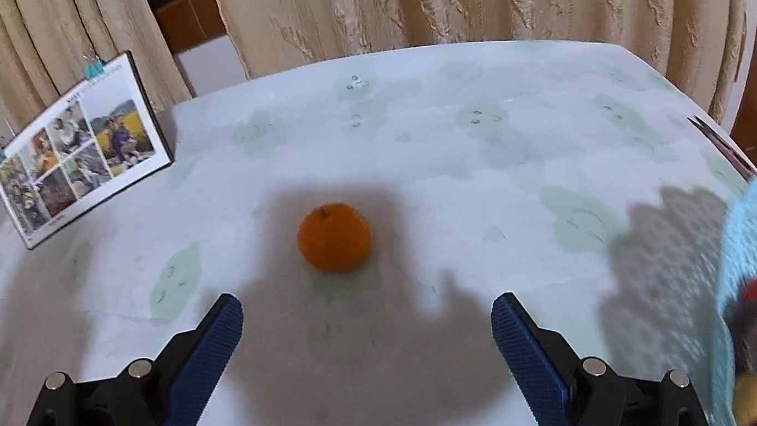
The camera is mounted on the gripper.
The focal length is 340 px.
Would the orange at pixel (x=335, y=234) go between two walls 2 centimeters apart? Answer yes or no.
no
